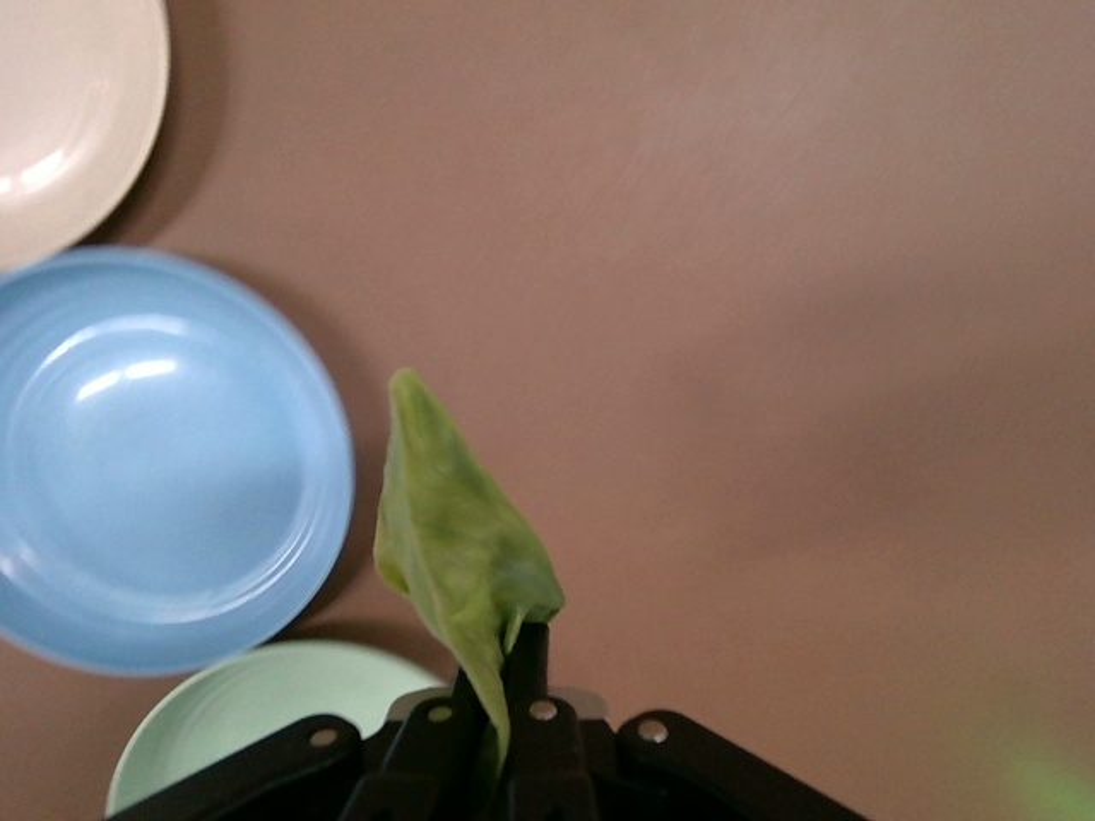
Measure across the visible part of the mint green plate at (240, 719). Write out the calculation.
Real size ≈ 14.2 cm
Opposite edges: (124, 749), (411, 663)
Size in the image = √((411 - 124)² + (749 - 663)²) = 300 px
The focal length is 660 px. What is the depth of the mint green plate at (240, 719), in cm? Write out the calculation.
Distance from the camera = focal length · real size / size in the image = 660 · 14.2 / 300 = 31.2 cm
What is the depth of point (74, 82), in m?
0.283
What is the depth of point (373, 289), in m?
0.313
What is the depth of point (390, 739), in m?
0.115
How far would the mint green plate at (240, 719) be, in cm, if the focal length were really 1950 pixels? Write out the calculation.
Distance from the camera = focal length · real size / size in the image = 1950 · 14.2 / 300 = 92.3 cm
